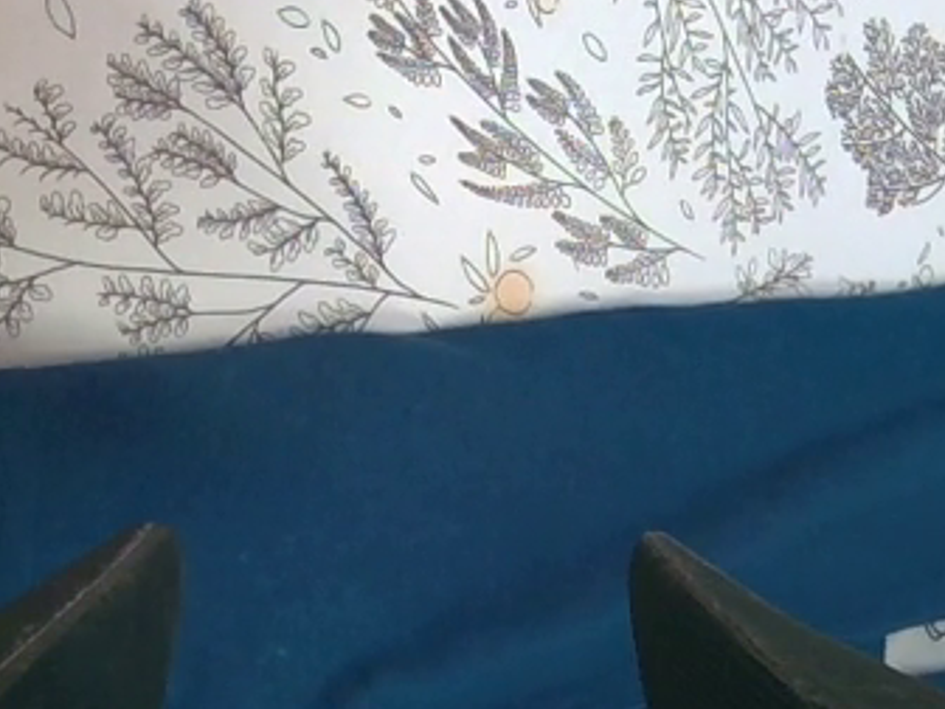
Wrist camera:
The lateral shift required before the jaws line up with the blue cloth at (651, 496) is 6.3 cm right.
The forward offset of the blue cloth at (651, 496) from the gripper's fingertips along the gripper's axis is 8.4 cm.
